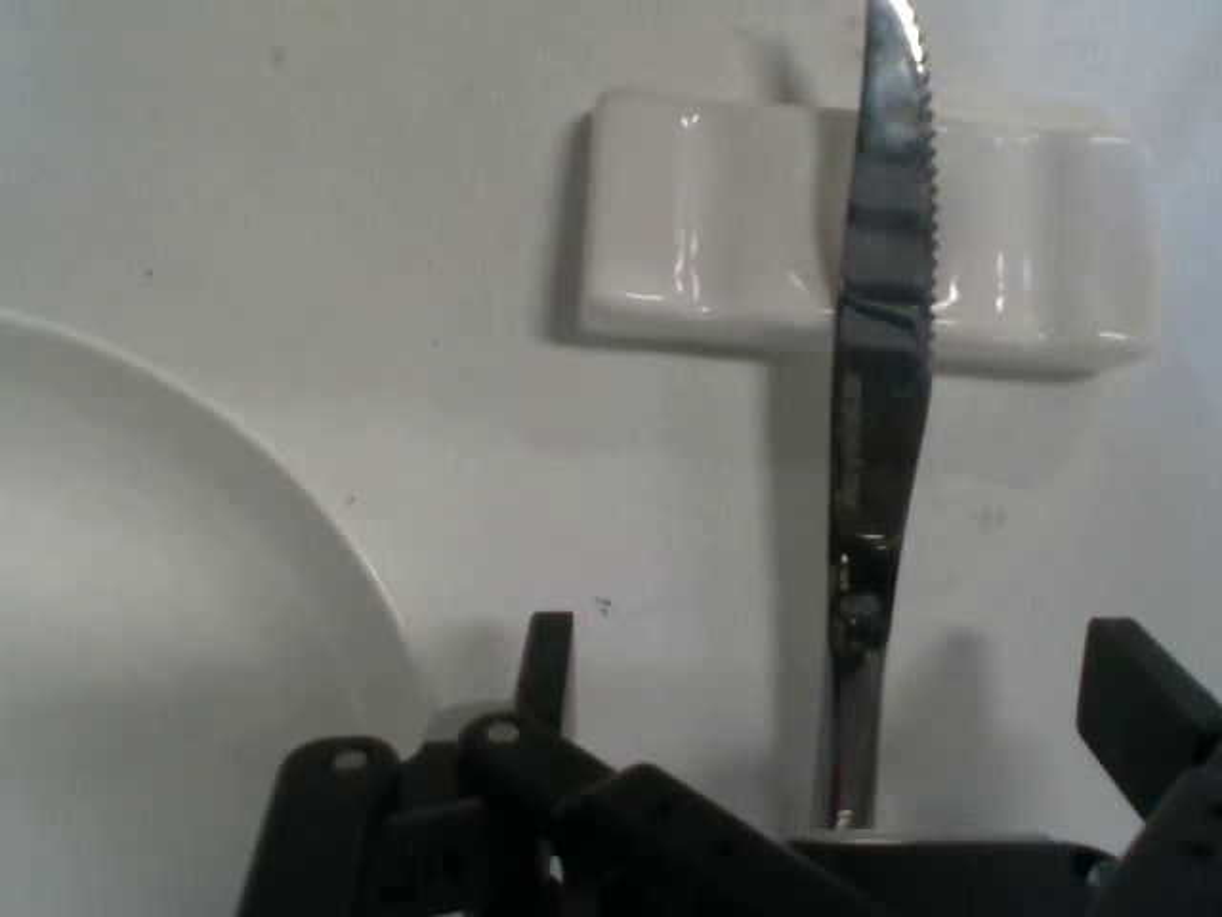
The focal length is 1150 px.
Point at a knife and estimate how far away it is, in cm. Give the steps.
Location: (871, 478)
Edge pixels: (832, 412), (927, 415)
Size in pixels = sqrt((927 - 832)**2 + (415 - 412)**2) = 95 px
Real size ~ 1.7 cm
Distance from the camera = focal length * real size / size in pixels = 1150 * 1.7 / 95 = 20.6 cm
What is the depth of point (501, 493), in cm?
20.9
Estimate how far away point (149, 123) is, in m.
0.208
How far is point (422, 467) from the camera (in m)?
0.208
